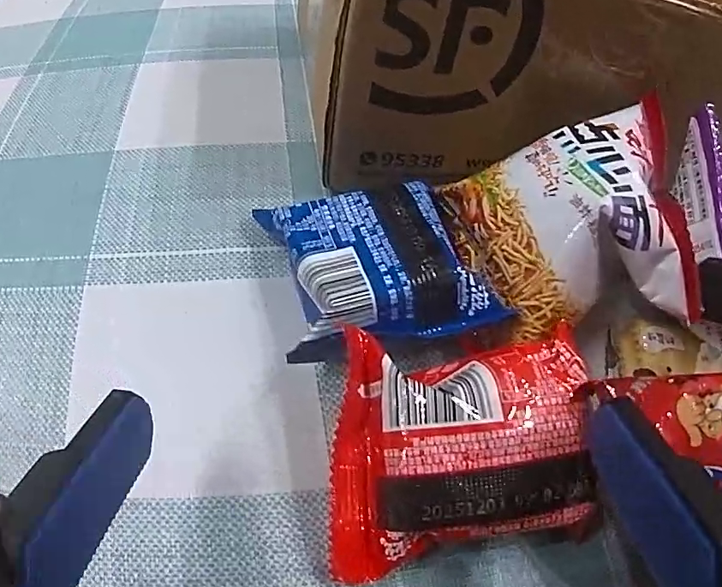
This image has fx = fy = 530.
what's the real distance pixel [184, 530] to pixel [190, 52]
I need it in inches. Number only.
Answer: 11.9
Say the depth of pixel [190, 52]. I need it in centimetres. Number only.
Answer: 32.4
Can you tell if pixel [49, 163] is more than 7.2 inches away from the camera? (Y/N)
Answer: Y.
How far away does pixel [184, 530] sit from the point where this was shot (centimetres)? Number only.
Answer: 15.7
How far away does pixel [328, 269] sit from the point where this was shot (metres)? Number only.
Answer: 0.185
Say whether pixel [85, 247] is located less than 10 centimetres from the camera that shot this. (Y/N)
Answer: N.
